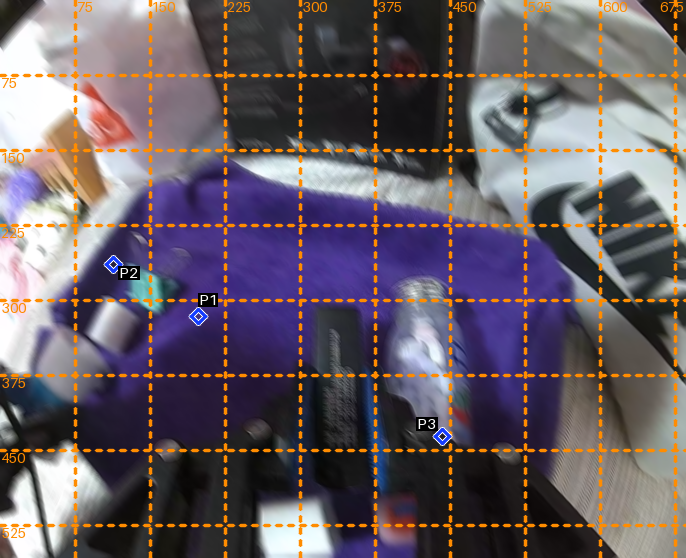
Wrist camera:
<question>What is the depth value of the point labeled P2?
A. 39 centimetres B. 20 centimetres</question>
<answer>B</answer>
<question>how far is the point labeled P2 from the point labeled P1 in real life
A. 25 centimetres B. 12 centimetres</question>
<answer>B</answer>
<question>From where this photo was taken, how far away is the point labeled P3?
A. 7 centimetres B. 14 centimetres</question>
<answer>A</answer>
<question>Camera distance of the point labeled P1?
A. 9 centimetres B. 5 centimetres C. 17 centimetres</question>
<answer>C</answer>
